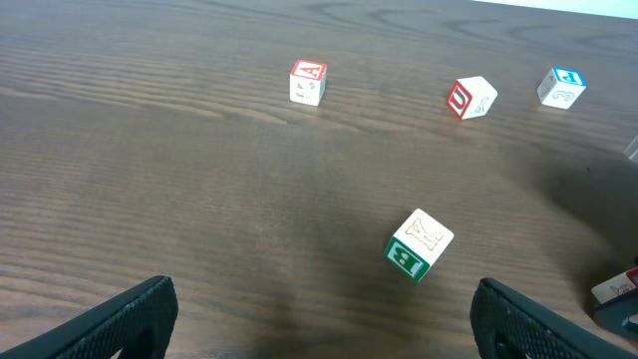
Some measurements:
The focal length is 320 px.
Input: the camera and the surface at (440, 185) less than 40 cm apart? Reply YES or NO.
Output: YES
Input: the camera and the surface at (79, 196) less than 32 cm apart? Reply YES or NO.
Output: YES
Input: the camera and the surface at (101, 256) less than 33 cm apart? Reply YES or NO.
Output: YES
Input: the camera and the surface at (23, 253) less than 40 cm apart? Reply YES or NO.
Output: YES
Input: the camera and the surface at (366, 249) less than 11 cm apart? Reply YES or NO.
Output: NO
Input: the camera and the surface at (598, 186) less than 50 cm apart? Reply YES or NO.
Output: YES
